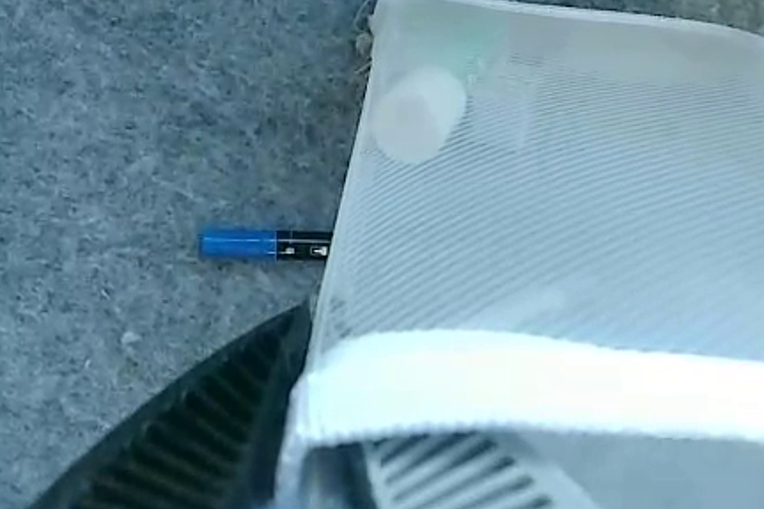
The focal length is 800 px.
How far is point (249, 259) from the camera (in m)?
0.267
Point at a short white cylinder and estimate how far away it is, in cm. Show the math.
Position in the image: (419, 116)
Endpoints: (388, 157), (445, 71)
Apparent size = √((445 - 388)² + (157 - 71)²) = 103 px
Real size ≈ 3.3 cm
Distance from the camera = focal length × real size / apparent size = 800 × 3.3 / 103 = 25.6 cm
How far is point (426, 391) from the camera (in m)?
0.106
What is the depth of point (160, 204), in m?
0.263
